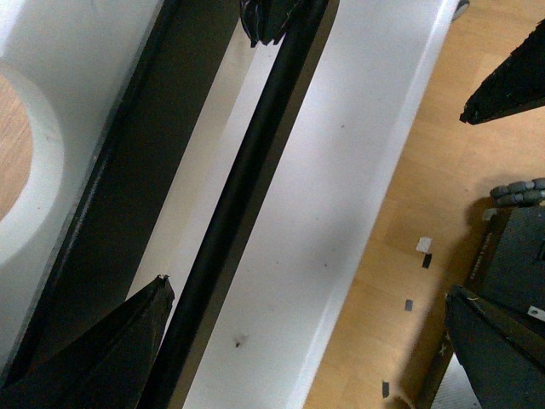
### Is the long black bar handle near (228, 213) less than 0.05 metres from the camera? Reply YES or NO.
NO.

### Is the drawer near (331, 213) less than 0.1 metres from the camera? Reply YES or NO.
NO.

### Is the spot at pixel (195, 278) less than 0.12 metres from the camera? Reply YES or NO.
YES.

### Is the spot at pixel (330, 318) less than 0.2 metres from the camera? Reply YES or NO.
NO.

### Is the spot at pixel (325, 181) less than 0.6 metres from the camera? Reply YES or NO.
YES.

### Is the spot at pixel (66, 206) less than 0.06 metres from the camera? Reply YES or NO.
NO.

